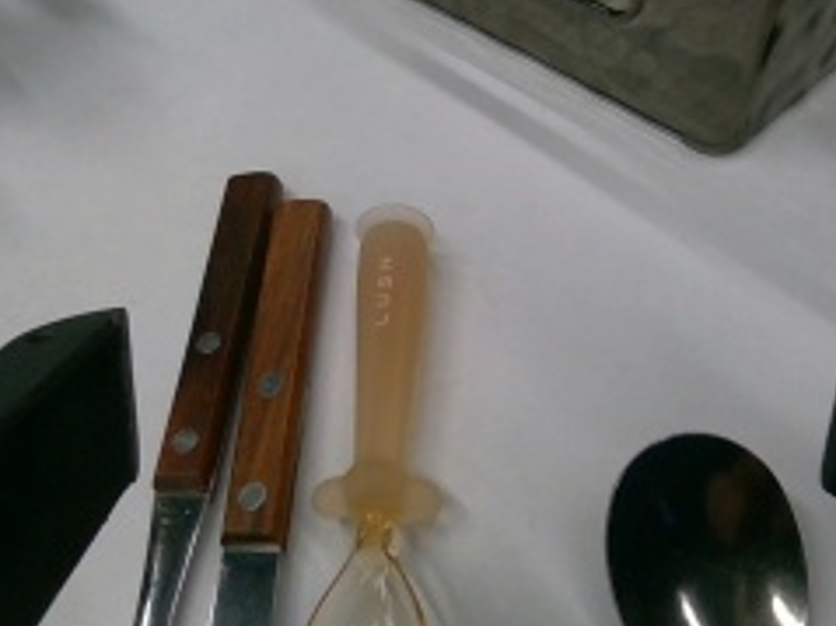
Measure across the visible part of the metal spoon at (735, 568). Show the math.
Actual size ≈ 3.4 cm
Edges: (610, 568), (806, 568)
Apparent size = 806 − 610 = 196 px
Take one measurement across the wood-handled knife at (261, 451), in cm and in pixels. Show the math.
Actual size ≈ 1.3 cm
Edges: (235, 448), (294, 455)
Apparent size = √((294 − 235)² + (455 − 448)²) = 59 px
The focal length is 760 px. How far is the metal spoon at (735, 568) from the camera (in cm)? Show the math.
Distance = focal length × actual size / apparent size = 760 × 3.4 / 196 = 13.2 cm
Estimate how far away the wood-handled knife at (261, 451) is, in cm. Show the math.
Distance = focal length × actual size / apparent size = 760 × 1.3 / 59 = 16.7 cm
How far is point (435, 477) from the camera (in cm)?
16.6
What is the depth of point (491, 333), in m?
0.187
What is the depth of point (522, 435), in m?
0.169
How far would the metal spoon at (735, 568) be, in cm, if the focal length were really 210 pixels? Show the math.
Distance = focal length × actual size / apparent size = 210 × 3.4 / 196 = 3.6 cm
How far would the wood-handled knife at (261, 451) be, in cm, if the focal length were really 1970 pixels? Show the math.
Distance = focal length × actual size / apparent size = 1970 × 1.3 / 59 = 43.4 cm
